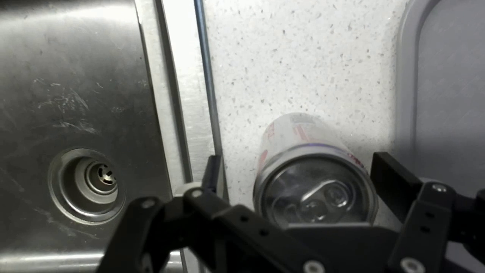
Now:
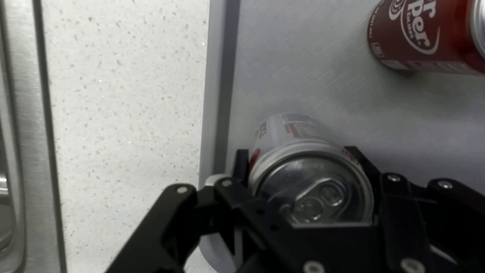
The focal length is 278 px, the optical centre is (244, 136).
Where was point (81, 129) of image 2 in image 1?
hidden
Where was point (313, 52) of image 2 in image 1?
out of view
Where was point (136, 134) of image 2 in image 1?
hidden
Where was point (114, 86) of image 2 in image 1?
hidden
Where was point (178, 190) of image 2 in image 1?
on the gripper
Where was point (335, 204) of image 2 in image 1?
moved
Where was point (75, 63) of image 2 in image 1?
[246, 157]
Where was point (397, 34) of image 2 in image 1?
out of view
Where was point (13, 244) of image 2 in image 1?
out of view
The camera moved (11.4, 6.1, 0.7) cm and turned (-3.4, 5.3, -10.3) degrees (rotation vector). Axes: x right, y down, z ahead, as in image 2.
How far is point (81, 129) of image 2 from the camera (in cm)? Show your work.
In image 1: hidden, so can't triangulate
Depth by eye ≈ 23.7 cm
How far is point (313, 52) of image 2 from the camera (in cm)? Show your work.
In image 1: out of view, so can't triangulate
Depth by eye ≈ 21.7 cm
